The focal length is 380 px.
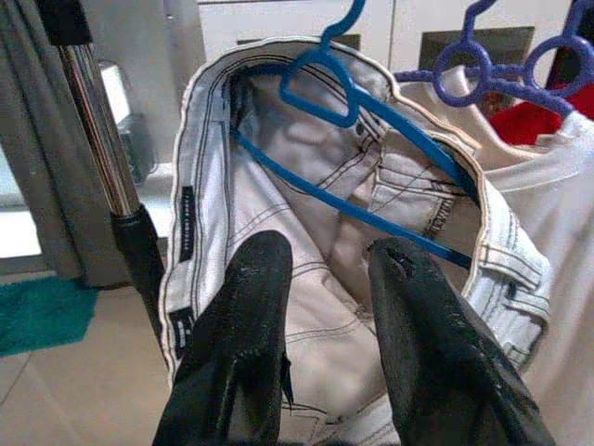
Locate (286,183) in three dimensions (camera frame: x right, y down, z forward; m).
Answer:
(-0.009, -0.029, 0.281)

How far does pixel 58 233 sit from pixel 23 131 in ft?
0.968

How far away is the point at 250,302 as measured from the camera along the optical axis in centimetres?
6.9

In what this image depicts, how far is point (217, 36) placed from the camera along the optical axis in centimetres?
68.0

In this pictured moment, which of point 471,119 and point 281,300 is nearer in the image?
point 281,300

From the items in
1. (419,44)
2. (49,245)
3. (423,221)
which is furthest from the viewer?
(49,245)

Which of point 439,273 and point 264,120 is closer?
point 439,273

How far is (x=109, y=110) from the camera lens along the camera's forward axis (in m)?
0.242

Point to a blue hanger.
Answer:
(363, 102)

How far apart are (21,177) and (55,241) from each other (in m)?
0.230

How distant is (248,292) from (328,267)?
21.0 centimetres

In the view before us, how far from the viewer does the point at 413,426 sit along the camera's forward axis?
0.069 m

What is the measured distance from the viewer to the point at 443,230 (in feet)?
0.722

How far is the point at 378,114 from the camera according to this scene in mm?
223

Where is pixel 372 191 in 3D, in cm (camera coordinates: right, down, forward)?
(4.8, -2.0, 24.6)

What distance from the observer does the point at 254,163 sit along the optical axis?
285 mm

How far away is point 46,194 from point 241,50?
3.222 ft

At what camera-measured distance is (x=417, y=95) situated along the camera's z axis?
0.258 meters
